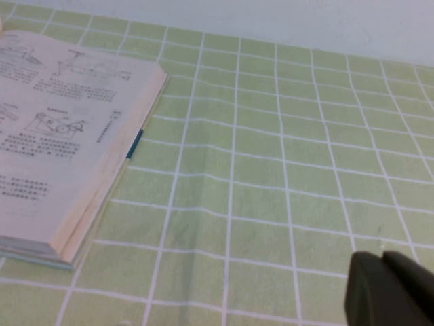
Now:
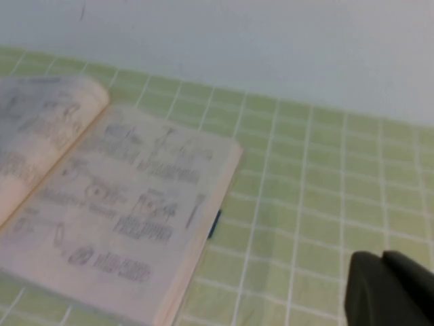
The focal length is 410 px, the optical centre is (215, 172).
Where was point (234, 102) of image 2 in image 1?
[155, 34]
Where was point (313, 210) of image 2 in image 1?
[250, 128]
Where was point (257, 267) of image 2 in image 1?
[189, 183]
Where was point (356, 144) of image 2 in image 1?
[290, 71]
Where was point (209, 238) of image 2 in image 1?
[128, 158]
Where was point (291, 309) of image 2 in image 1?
[233, 220]
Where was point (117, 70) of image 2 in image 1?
[15, 5]
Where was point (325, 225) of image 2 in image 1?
[265, 141]
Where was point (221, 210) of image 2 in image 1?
[143, 130]
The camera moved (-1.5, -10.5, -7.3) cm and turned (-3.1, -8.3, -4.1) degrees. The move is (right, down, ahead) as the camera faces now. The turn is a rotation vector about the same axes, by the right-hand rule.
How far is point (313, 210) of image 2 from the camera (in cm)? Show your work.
Match in image 1: (250, 128)
Lens distortion: small
Without the rotation = (250, 128) rotated by (3.1, 8.3, 4.1) degrees = (315, 109)
Disparity in y = 109 - 210 = -101 px
Pixels from centre = 109 - 172 = -63 px
Depth = (focal length × move down - pixels from centre × move ahead) / disparity = (410 × (-10.5) - (-63) × (-7.3)) / (-101) = (-4305 - 459.9) / (-101) = -4764.9 / (-101) = 47.2 cm
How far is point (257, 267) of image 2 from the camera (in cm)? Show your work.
Match in image 1: (189, 183)
Lens distortion: small
Without the rotation = (189, 183) rotated by (3.1, 8.3, 4.1) degrees = (249, 161)
Disparity in y = 161 - 267 = -106 px
Pixels from centre = 161 - 172 = -11 px
Depth = (focal length × move down - pixels from centre × move ahead) / disparity = (410 × (-10.5) - (-11) × (-7.3)) / (-106) = (-4305 - 80.3) / (-106) = -4385.3 / (-106) = 41.4 cm
